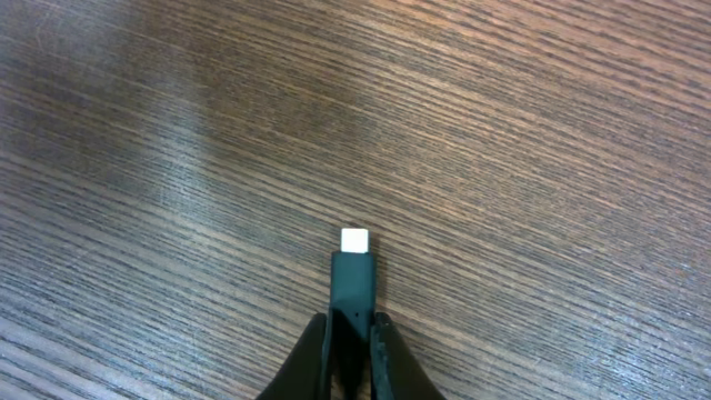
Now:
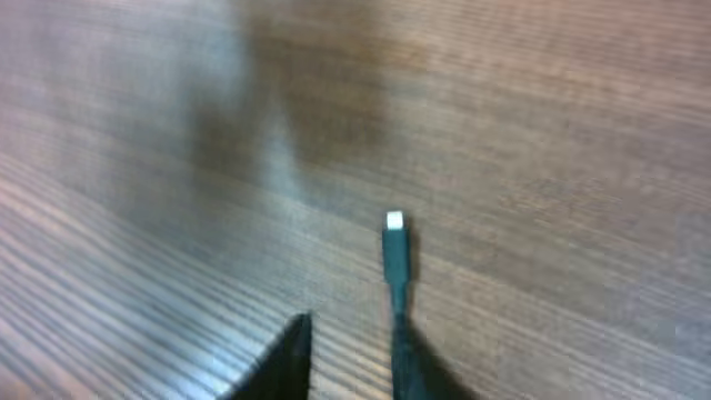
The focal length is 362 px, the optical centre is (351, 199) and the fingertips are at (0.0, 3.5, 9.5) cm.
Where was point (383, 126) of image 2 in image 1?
[365, 112]
